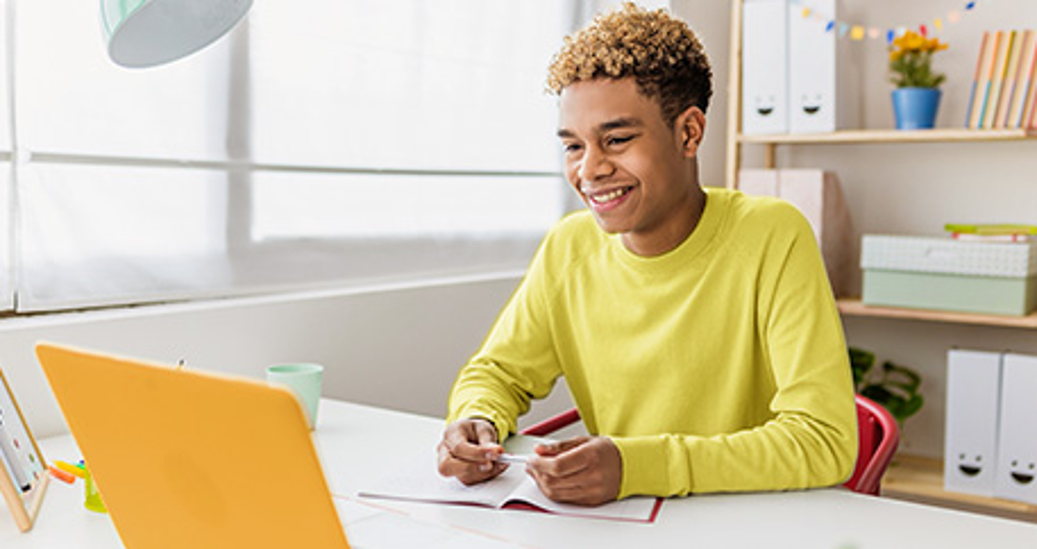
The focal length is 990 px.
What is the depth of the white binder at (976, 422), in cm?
259.2
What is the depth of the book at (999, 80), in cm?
256.2
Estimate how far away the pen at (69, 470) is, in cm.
115.3
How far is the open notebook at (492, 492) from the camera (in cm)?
113.3
